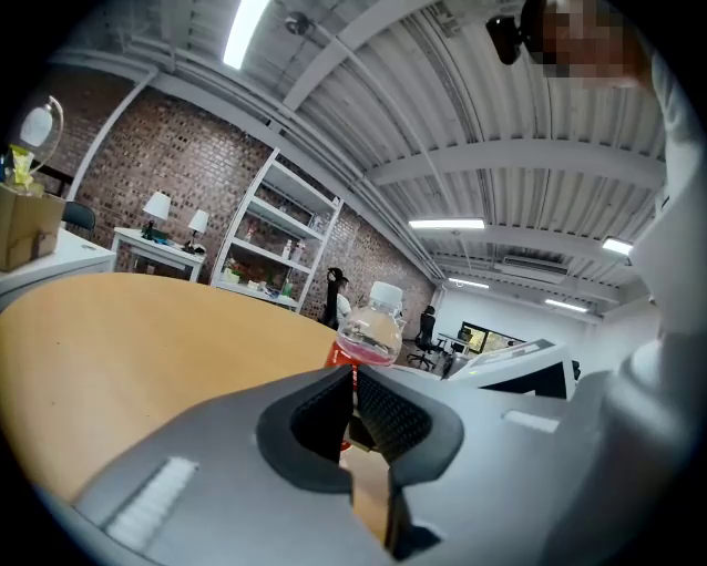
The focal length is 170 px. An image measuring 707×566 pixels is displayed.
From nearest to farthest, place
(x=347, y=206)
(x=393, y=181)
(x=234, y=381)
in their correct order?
(x=234, y=381) < (x=393, y=181) < (x=347, y=206)

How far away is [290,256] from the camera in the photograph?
1.857 metres

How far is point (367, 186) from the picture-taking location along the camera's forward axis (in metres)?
2.437

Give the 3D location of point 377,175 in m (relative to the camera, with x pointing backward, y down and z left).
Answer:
(-2.289, -1.644, -0.367)

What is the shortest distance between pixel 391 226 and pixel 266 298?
9.012 ft

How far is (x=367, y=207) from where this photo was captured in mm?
3024

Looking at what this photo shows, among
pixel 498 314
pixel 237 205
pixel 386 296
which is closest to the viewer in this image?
pixel 386 296

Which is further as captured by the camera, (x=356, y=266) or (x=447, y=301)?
(x=447, y=301)

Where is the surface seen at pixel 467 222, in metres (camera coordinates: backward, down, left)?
(-1.922, -0.814, -1.519)

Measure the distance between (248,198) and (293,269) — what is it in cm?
123.8

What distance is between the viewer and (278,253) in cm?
217.6

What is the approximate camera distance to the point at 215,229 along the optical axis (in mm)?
1599

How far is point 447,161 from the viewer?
5.060ft

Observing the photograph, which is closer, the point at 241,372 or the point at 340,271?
the point at 241,372

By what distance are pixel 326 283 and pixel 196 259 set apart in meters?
1.957

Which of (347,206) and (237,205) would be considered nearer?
(237,205)

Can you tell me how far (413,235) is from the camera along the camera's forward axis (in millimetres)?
3393

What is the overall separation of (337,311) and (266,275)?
886 millimetres

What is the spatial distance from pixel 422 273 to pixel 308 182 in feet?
13.877

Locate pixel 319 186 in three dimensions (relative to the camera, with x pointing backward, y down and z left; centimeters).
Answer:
(-235.7, -149.8, 52.1)

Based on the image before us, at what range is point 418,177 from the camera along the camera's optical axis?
88.97 inches

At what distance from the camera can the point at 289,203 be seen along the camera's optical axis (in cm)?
211.4

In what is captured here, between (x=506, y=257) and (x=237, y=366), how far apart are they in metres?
4.221
